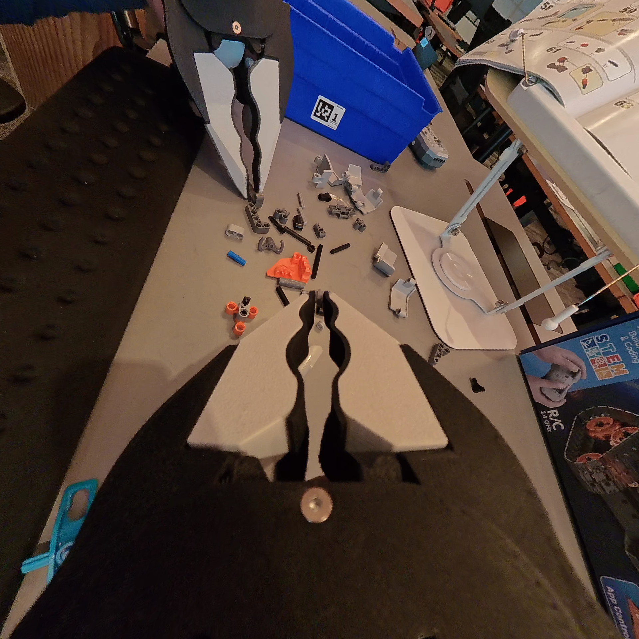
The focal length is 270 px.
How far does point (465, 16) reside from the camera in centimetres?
464.9

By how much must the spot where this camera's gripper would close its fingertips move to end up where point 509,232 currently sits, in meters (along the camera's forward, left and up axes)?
(0.428, -0.411, 0.173)

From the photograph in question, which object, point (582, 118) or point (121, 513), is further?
point (582, 118)

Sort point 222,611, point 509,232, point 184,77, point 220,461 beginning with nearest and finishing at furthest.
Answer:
point 222,611, point 220,461, point 184,77, point 509,232

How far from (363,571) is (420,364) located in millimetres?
57

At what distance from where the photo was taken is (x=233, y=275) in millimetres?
222

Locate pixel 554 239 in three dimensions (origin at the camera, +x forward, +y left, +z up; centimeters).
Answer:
(167.4, -147.0, 50.0)

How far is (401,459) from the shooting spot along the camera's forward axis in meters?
0.062

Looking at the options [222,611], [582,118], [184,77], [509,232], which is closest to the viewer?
[222,611]

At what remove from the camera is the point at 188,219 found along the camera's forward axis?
0.227 m

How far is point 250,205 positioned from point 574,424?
1.341ft

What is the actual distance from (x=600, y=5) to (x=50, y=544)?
56.8 centimetres

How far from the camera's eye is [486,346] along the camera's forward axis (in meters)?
0.335

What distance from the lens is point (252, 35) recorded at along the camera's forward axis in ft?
0.638

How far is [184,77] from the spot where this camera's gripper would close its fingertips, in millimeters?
188

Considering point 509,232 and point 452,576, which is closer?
point 452,576

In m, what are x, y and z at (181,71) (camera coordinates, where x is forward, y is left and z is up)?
(0.188, 0.097, 0.174)

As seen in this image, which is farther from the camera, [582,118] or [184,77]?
[582,118]

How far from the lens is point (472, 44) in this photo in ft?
6.533

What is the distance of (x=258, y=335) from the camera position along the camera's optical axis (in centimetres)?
9.8

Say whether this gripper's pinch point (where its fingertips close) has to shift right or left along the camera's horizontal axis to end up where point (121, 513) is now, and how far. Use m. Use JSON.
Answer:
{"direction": "left", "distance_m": 0.038}

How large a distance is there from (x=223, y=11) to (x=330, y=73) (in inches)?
7.42

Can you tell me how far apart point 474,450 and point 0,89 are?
65.1 cm

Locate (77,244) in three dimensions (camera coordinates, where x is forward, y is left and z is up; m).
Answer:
(0.158, 0.143, 0.044)

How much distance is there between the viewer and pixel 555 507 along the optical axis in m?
0.267

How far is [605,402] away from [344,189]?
37.6 cm

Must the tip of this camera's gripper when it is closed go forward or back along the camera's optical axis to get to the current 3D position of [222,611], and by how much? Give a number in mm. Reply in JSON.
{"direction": "back", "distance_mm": 114}
